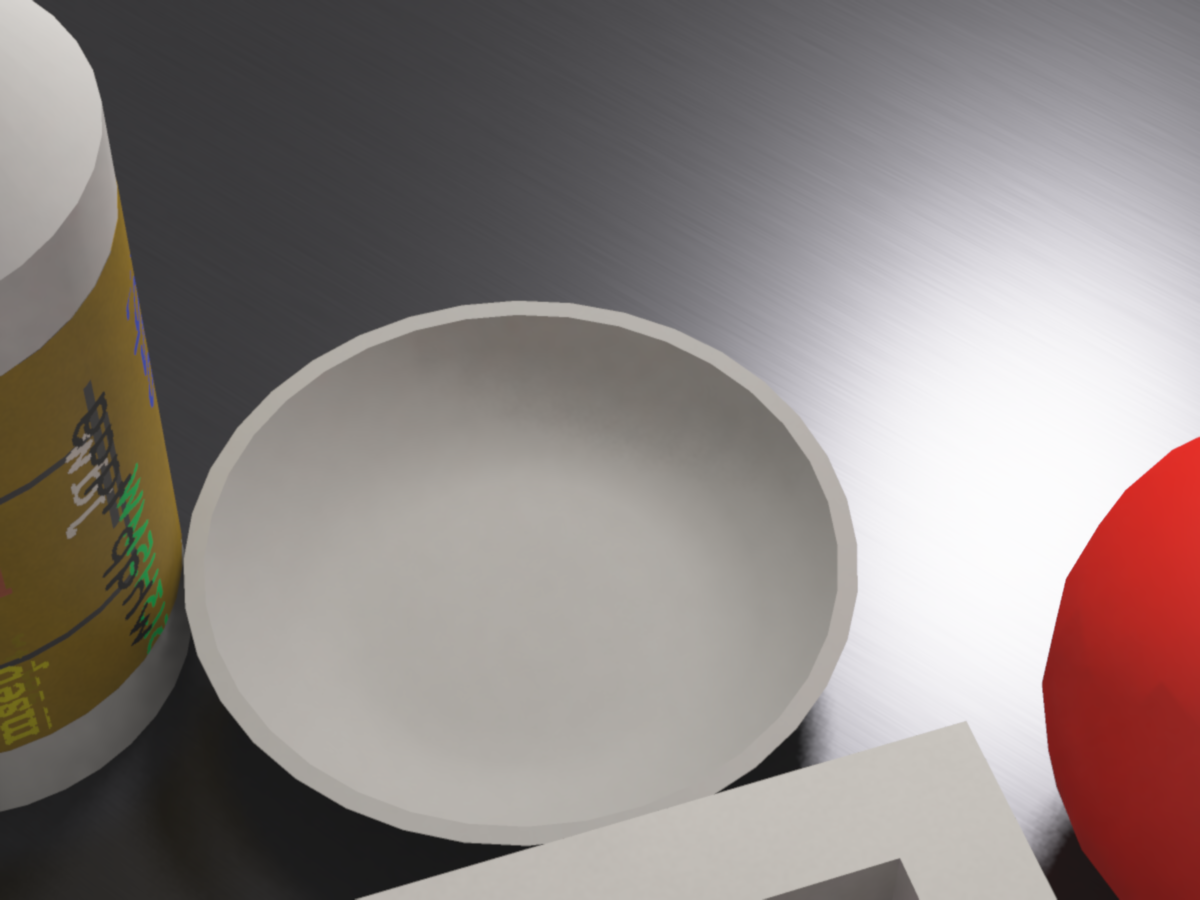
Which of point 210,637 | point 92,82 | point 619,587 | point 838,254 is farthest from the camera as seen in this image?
point 838,254

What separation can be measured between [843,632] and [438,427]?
0.079m

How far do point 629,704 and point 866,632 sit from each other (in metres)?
0.041

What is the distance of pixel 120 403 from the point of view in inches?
14.60

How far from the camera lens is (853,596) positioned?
16.10 inches

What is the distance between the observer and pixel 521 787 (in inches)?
15.99

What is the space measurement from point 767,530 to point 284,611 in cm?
7.5

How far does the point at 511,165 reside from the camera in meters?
0.492

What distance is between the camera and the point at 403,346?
441 mm

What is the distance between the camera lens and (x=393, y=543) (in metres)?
0.435

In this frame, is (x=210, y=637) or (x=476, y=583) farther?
(x=476, y=583)

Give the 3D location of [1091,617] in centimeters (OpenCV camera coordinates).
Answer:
(6.5, 2.2, 36.5)

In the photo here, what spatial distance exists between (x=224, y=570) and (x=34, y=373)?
76mm

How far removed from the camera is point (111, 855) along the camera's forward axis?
0.404 m

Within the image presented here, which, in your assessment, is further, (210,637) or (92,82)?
(210,637)

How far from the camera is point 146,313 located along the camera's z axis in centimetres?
47.0

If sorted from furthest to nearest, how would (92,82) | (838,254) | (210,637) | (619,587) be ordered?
(838,254) → (619,587) → (210,637) → (92,82)

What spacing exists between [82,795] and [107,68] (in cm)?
15.5

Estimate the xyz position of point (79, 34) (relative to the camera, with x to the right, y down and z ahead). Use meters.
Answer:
(-0.096, -0.077, 0.513)

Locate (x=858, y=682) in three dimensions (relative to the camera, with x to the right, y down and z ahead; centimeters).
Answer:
(4.0, 3.6, 42.4)

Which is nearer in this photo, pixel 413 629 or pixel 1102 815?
pixel 1102 815

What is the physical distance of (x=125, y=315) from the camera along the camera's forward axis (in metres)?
0.367

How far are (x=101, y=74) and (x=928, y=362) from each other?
0.161 m
